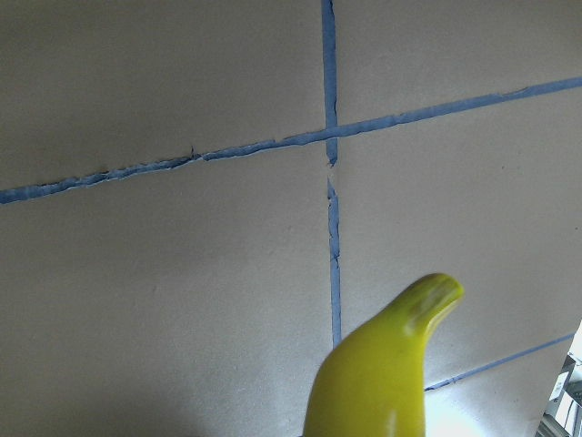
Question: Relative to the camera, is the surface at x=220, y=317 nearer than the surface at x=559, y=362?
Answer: Yep

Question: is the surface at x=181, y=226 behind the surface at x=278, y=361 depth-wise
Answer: Nope

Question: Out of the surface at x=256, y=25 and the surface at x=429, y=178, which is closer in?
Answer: surface at x=256, y=25

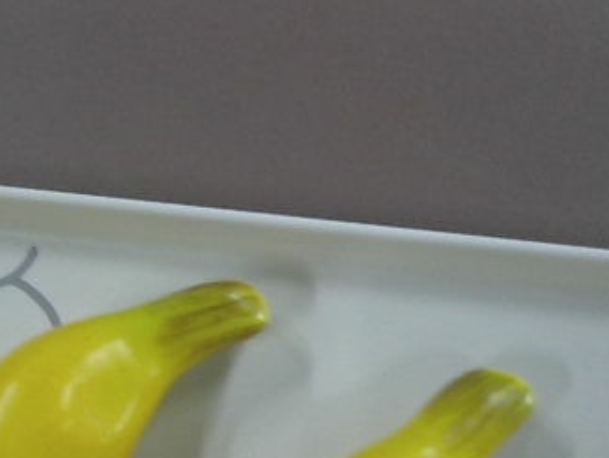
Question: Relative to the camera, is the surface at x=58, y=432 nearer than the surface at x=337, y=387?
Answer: Yep

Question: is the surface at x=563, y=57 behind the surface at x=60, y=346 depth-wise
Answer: Yep

